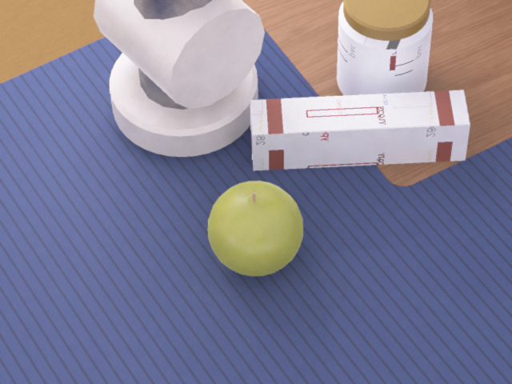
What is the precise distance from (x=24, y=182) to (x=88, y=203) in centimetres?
6.1

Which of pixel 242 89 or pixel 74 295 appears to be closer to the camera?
pixel 74 295

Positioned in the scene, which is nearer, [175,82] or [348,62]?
[175,82]

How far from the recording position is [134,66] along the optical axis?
4.229 feet

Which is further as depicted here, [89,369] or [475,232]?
[475,232]

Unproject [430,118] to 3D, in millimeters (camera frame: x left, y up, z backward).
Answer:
(-145, 62, -1226)

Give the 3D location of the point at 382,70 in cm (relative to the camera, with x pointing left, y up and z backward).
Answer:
(-10.7, 10.3, -124.8)

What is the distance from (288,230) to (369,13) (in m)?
0.21

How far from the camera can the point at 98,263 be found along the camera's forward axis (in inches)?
47.22

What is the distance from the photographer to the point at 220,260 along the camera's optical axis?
45.98 inches

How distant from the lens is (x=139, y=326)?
1.16 metres

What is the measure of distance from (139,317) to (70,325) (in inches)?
2.17

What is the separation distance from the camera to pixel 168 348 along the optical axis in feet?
3.76

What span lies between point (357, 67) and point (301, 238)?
17.6cm

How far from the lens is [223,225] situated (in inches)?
45.13

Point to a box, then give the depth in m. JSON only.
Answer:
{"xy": [359, 130], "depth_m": 1.221}

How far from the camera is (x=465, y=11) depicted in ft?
4.50

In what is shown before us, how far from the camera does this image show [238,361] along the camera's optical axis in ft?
3.73
